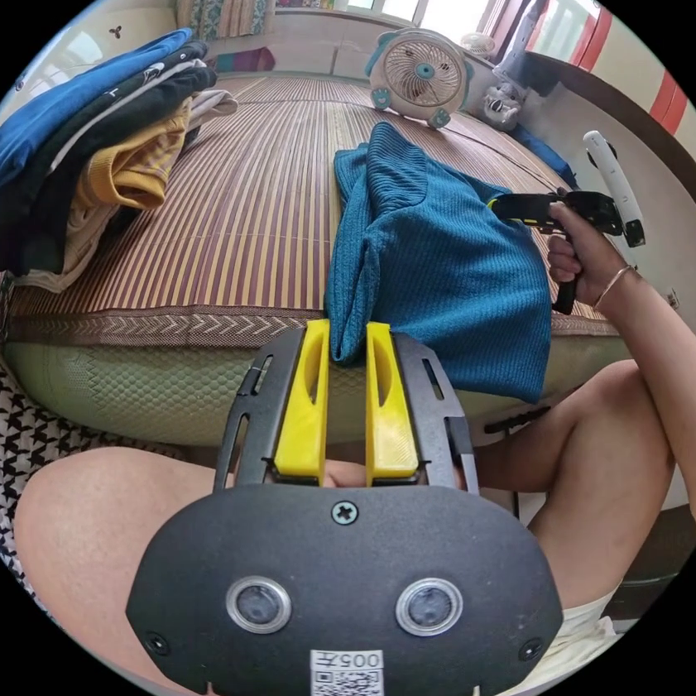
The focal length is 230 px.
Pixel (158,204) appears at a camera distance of 0.176 m.
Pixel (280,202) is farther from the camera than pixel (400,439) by 0.148 m.
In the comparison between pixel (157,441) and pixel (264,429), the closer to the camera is pixel (264,429).
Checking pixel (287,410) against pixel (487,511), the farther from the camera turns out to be pixel (287,410).
